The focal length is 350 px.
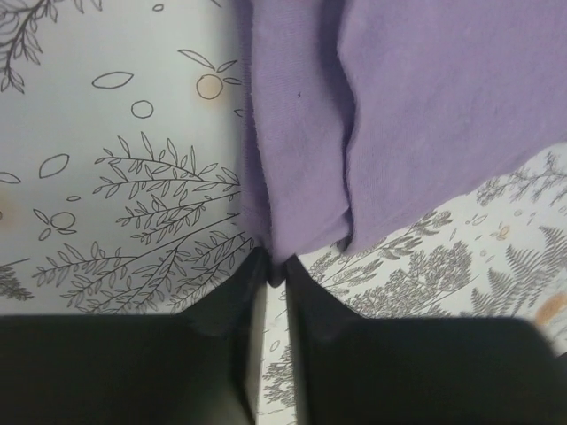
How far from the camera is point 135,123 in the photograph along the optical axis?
0.109 metres

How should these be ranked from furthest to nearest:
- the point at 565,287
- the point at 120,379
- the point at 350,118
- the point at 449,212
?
the point at 565,287 > the point at 449,212 > the point at 350,118 > the point at 120,379

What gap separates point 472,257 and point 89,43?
0.763ft

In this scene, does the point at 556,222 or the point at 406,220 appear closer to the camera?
the point at 406,220

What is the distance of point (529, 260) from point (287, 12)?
0.260m

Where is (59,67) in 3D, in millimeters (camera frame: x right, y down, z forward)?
(-60, -41, 95)

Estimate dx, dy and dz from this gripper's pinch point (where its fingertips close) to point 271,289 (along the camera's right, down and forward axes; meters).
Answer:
(-0.001, 0.017, 0.016)

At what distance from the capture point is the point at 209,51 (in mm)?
108

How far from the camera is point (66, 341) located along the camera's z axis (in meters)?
0.032

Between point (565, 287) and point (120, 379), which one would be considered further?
point (565, 287)

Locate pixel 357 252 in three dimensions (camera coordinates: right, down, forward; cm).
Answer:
(4.0, 1.8, 17.3)

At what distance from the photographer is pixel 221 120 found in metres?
0.119

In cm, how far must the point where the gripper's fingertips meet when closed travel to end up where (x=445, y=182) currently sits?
8.4

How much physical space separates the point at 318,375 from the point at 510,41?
6.01 inches

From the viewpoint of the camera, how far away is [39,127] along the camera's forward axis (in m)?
0.099

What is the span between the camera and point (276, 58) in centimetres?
11.0

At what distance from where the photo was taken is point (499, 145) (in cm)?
15.4

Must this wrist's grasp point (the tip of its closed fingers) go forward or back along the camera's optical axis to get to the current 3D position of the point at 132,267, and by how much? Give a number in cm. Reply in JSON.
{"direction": "back", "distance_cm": 1.8}

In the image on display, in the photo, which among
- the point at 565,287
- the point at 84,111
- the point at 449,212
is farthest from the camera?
the point at 565,287

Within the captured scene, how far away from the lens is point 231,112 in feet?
0.392

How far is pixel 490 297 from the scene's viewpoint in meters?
0.260

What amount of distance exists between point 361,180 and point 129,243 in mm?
92

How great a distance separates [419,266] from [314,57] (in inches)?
5.62

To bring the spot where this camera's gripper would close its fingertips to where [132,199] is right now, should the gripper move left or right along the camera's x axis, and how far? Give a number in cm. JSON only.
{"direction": "left", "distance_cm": 4.8}

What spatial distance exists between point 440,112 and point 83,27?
126mm

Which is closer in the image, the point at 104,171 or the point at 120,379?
the point at 120,379

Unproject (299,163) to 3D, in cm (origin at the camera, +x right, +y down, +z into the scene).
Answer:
(0.9, -1.9, 12.7)
